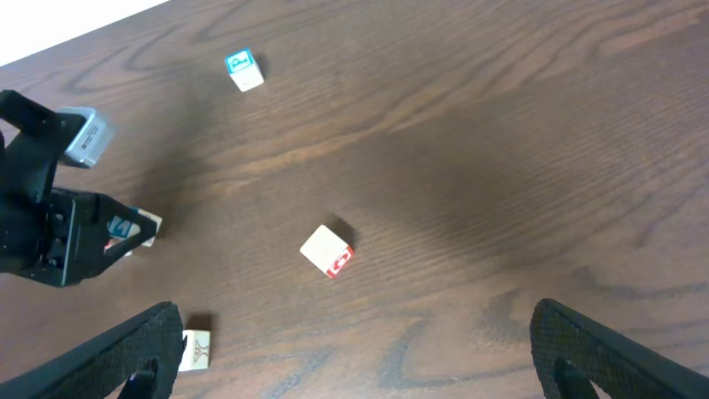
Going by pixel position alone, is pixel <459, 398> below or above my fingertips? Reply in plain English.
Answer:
In the shot, pixel <459, 398> is below the fingertips.
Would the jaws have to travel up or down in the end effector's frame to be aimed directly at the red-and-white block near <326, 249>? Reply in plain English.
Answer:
Move down.
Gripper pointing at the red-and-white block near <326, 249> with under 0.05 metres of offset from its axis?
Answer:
no
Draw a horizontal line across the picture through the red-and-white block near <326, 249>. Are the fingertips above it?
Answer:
No.
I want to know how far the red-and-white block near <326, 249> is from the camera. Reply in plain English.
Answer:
About 0.300 metres.
